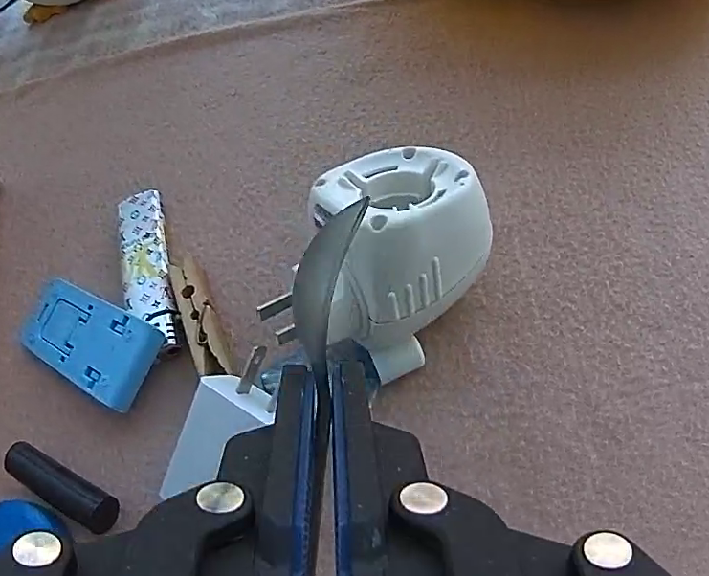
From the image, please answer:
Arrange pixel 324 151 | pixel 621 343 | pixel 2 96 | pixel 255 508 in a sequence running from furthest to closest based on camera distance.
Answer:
1. pixel 2 96
2. pixel 324 151
3. pixel 621 343
4. pixel 255 508

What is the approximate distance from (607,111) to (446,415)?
0.509ft

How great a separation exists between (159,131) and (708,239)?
26.6cm

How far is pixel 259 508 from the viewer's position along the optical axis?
0.269 ft

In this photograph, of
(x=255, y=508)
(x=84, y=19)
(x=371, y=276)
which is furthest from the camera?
(x=84, y=19)

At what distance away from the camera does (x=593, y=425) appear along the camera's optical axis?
0.618 feet

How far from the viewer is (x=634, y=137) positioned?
0.774ft

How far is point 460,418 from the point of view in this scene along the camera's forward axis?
19.9 centimetres

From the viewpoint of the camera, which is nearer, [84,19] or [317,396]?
[317,396]

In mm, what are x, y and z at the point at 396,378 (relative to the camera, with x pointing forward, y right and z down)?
(203, 15, 31)

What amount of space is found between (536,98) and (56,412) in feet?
0.836

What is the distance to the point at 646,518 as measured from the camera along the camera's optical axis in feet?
0.557

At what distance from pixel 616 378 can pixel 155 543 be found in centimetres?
17.1

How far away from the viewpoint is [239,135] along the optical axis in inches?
10.92

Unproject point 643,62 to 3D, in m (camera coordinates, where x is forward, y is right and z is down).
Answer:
(0.254, 0.145, -0.108)

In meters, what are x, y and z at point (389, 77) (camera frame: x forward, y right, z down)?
(0.277, 0.018, -0.103)

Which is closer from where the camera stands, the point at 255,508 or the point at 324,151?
the point at 255,508

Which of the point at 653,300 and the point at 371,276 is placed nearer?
the point at 371,276

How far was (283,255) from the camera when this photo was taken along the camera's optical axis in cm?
24.2

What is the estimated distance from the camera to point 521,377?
0.201 meters

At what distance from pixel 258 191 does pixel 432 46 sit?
0.117 m

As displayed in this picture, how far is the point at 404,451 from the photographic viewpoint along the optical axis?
9.6 cm

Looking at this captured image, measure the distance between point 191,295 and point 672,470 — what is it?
18.9 cm
